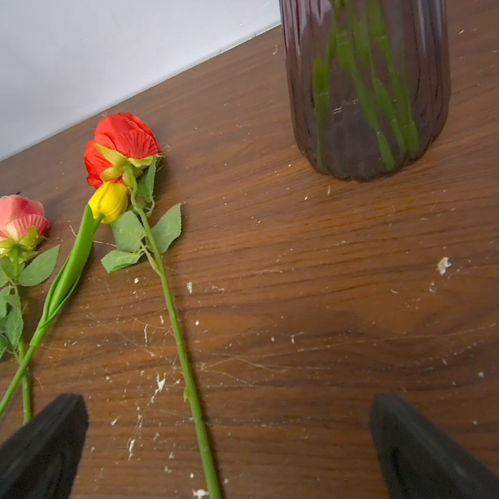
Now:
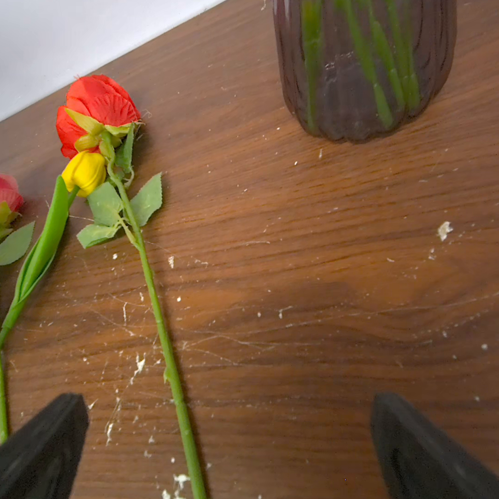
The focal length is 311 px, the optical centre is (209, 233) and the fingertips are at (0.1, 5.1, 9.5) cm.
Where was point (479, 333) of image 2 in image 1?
[476, 361]
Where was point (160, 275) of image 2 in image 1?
[179, 300]
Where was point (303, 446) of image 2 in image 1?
[314, 464]
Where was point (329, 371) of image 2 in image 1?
[338, 393]
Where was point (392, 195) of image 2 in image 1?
[395, 231]
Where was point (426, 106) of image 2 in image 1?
[425, 150]
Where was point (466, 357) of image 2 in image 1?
[465, 384]
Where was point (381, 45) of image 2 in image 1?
[382, 96]
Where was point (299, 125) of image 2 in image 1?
[309, 163]
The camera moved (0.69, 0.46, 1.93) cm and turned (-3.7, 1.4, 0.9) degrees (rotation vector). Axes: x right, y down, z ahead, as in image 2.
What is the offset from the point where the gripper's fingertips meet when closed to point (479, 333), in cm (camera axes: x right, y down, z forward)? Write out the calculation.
In image 1: (476, 361)
Lens distortion: small
Corrected for the turn = (476, 361) rotated by (3.7, -1.4, -0.9) degrees = (459, 332)
Shift in x = 459 - 479 = -20 px
Pixels from centre = 459 - 209 = 250 px
Depth = (focal length × move right - pixels from centre × move ahead) / shift = (311 × 0.69 - 250 × 1.93) / (-20) = (214.59 - 482.5) / (-20) = -267.91 / (-20) = 13.4 cm
Right of the camera ≈ 11.7 cm
Down from the camera ≈ 4.0 cm
From the fingertips = (right, down, depth) - fingertips = (11.7, 4.0, 13.4) - (0.1, 5.1, 9.5) = (11.6, -1.1, 3.9) cm
Between the fingers? no
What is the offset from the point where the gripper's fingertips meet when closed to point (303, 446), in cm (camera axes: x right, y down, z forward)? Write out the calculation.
In image 1: (314, 464)
Lens distortion: small, but non-square pixels can throw off triangulation
Estimated depth ≈ 14.2 cm
Right of the camera ≈ 4.3 cm
Down from the camera ≈ 9.1 cm
From the fingertips = (right, down, depth) - fingertips = (4.3, 9.1, 14.2) - (0.1, 5.1, 9.5) = (4.2, 4.0, 4.7) cm
Between the fingers? no
